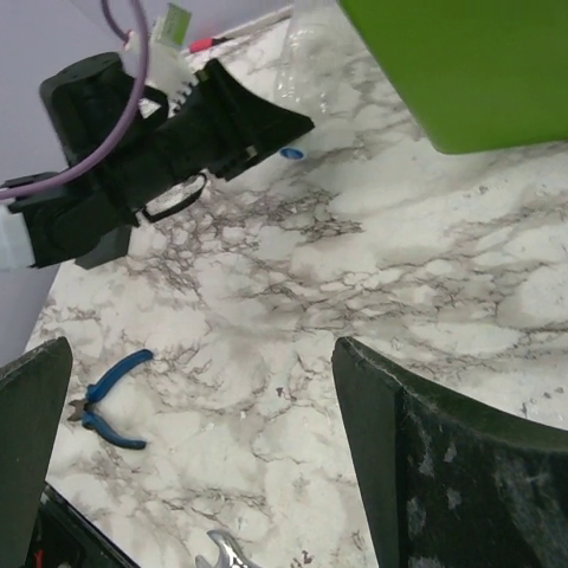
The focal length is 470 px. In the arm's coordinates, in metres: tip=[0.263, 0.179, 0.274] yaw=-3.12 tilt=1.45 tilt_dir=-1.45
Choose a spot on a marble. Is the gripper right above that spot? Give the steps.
Marble: at (449, 260)
Going straight down, the gripper lands at: (445, 464)
Gap right in the image ≈ 0.042 m
Gap up in the image ≈ 0.152 m
Image right, in the arm's axes = (cos(yaw), sin(yaw)) = (cos(-3.12), sin(-3.12)) = (-1.000, -0.022)
Image up, in the arm's axes = (-sin(yaw), cos(yaw)) = (0.022, -1.000)
Move = gap right × image right + gap up × image up = 0.042 × (-1.000, -0.022) + 0.152 × (0.022, -1.000) = (-0.039, -0.153) m
New position = tip + move = (0.263, 0.179) + (-0.039, -0.153) = (0.224, 0.026) m
Length of the move = √((-0.039)² + (-0.153)²) = 0.158 m
Lined up (within 0.02 m)? 0.158 ≥ 0.02, so no
